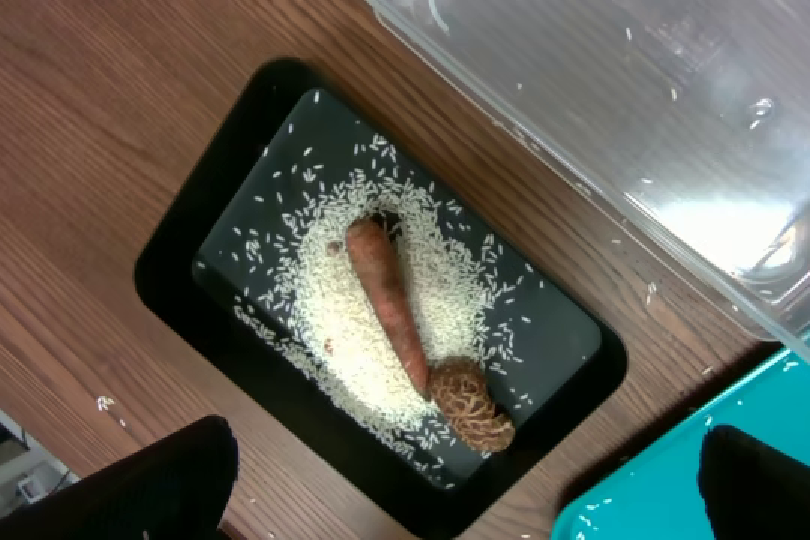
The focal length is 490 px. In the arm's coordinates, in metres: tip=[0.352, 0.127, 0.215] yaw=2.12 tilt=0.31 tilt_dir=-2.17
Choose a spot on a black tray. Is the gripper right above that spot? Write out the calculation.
Black tray: at (192, 282)
Going straight down, the gripper lands at: (513, 267)
Gap right in the picture ≈ -0.227 m
Gap up in the picture ≈ -0.019 m
Picture right, in the arm's axes = (cos(yaw), sin(yaw)) = (cos(2.12), sin(2.12)) = (-0.522, 0.853)
Picture up, in the arm's axes = (-sin(yaw), cos(yaw)) = (-0.853, -0.522)
Move = gap right * picture right + gap up * picture up = -0.227 * (-0.522, 0.853) + (-0.019) * (-0.853, -0.522) = (0.135, -0.184) m
Goal = tip + move = (0.352, 0.127) + (0.135, -0.184) = (0.487, -0.057) m
Distance to move = sqrt(0.135^2 + (-0.184)^2) = 0.228 m
Lined up (within 0.02 m)? 0.228 >= 0.02, so no
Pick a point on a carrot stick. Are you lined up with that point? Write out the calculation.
Carrot stick: at (372, 257)
Going straight down, the gripper lands at: (513, 267)
Gap right in the picture ≈ -0.085 m
Gap up in the picture ≈ 0.007 m
Picture right, in the arm's axes = (cos(yaw), sin(yaw)) = (cos(2.12), sin(2.12)) = (-0.522, 0.853)
Picture up, in the arm's axes = (-sin(yaw), cos(yaw)) = (-0.853, -0.522)
Move = gap right * picture right + gap up * picture up = -0.085 * (-0.522, 0.853) + 0.007 * (-0.853, -0.522) = (0.038, -0.076) m
Goal = tip + move = (0.352, 0.127) + (0.038, -0.076) = (0.390, 0.051) m
Distance to move = sqrt(0.038^2 + (-0.076)^2) = 0.085 m
Lined up (within 0.02 m)? 0.085 >= 0.02, so no
